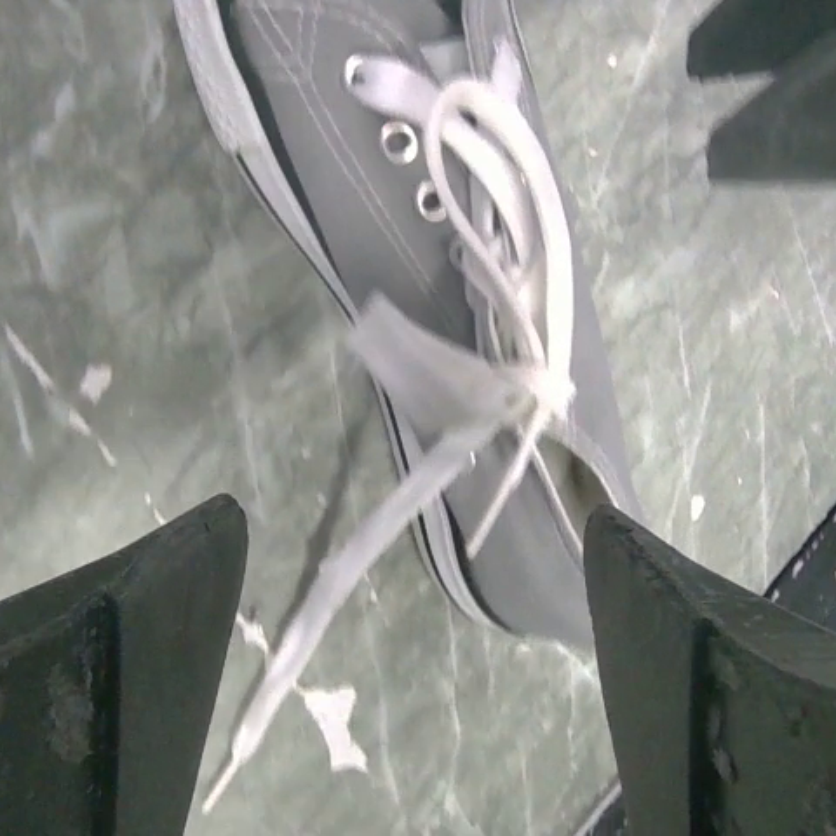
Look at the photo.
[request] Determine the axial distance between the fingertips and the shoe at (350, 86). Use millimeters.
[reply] 82 mm
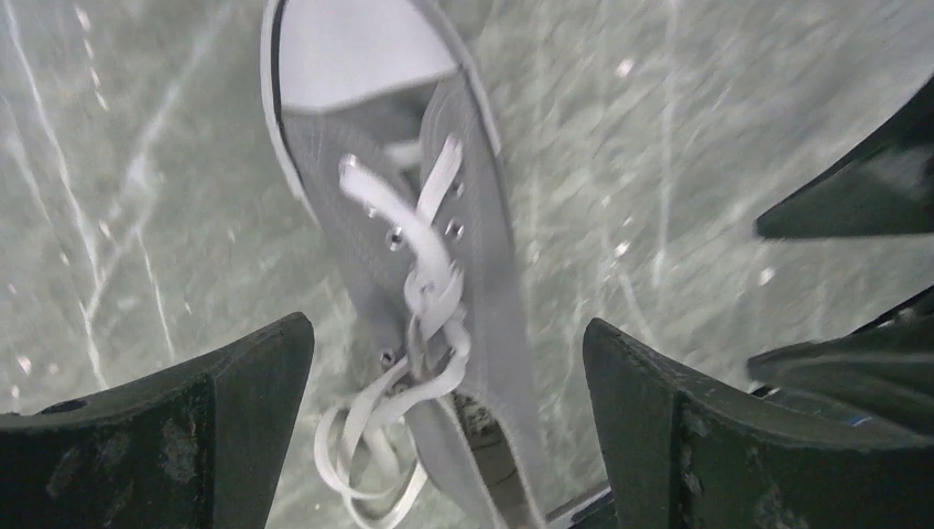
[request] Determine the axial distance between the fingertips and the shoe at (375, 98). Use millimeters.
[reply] 82 mm
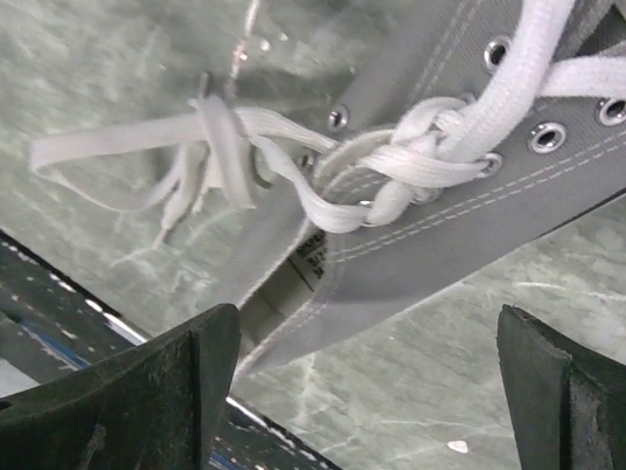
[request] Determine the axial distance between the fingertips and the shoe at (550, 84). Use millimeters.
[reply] 14 mm
